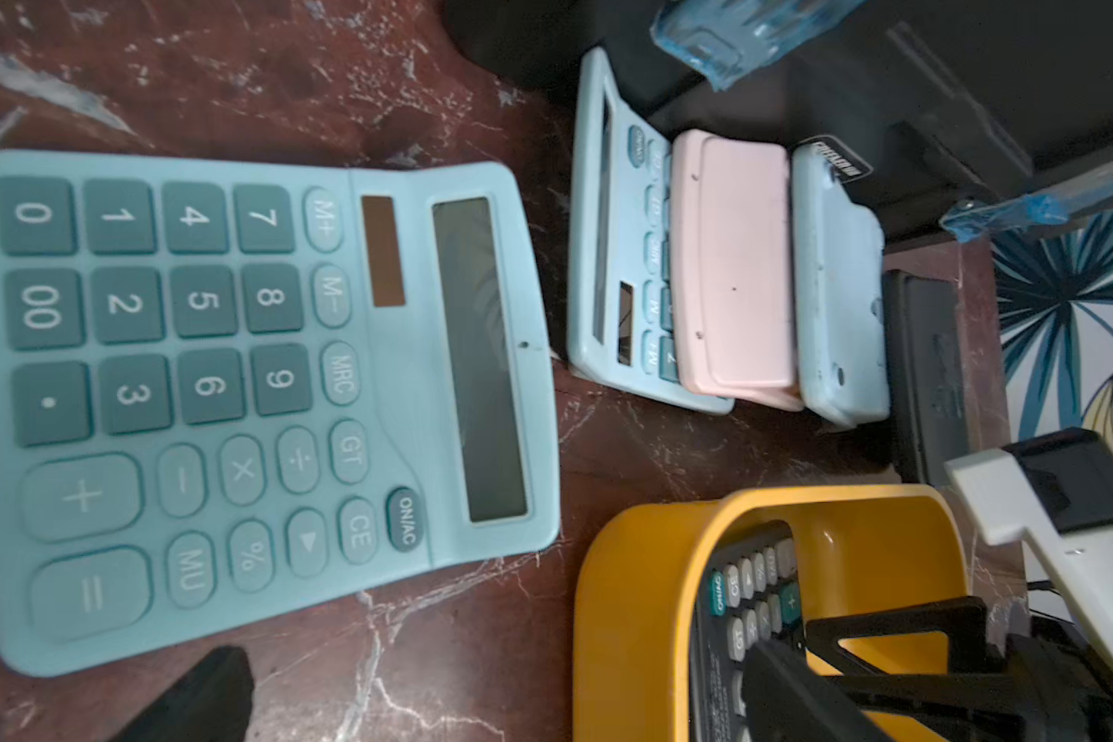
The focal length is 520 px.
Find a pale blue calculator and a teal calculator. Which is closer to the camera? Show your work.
Pale blue calculator: pixel (838, 289), depth ≈ 24.9 cm
Teal calculator: pixel (238, 393), depth ≈ 14.2 cm
Depths: 14.2 < 24.9
Answer: teal calculator
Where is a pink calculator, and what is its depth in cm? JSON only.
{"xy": [729, 264], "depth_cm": 24.1}
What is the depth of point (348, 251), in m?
0.158
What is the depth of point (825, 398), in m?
0.232
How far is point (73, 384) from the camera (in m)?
0.127
